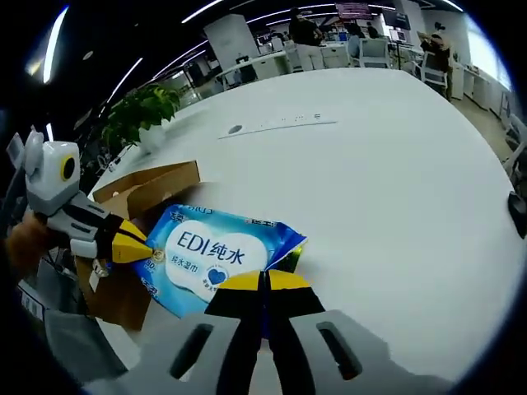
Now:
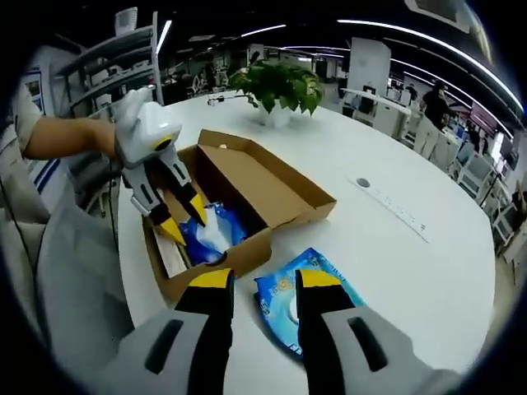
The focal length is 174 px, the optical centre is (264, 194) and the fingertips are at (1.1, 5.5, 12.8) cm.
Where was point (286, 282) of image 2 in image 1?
[160, 251]
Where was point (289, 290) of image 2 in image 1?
[164, 257]
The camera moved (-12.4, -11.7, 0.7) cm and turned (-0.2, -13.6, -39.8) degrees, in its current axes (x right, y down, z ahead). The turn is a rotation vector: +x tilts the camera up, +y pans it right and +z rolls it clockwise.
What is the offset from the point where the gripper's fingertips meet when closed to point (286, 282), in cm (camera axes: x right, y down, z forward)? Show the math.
In image 1: (160, 251)
Lens distortion: too large to triangulate
Depth ≈ 20.1 cm
Right of the camera ≈ 2.9 cm
Down from the camera ≈ 11.3 cm
Offset = (right, down, depth) - fingertips = (2.9, 11.3, 20.1) - (1.1, 5.5, 12.8) = (1.8, 5.8, 7.3) cm
Would closing now pinch that exact spot? no
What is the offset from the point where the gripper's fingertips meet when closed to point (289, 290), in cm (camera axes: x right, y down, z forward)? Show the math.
In image 1: (164, 257)
Lens distortion: too large to triangulate
Depth ≈ 19.4 cm
Right of the camera ≈ 3.2 cm
Down from the camera ≈ 12.2 cm
Offset = (right, down, depth) - fingertips = (3.2, 12.2, 19.4) - (1.1, 5.5, 12.8) = (2.1, 6.7, 6.6) cm
Would closing now pinch that exact spot? no
